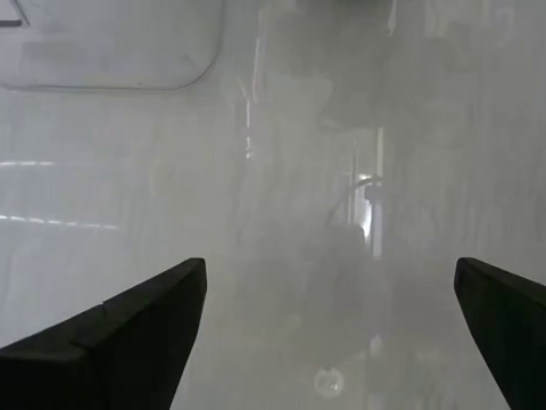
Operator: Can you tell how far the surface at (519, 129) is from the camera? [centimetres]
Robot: The depth is 17.9 centimetres.
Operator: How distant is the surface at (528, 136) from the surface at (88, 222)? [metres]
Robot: I get 0.237 metres.
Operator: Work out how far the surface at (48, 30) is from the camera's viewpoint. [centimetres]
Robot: About 22.4 centimetres from the camera.
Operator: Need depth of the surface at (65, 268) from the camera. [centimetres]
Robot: 20.6 centimetres, roughly.
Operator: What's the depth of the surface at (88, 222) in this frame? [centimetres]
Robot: 20.7 centimetres.
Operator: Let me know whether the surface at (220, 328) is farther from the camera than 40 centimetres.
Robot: no
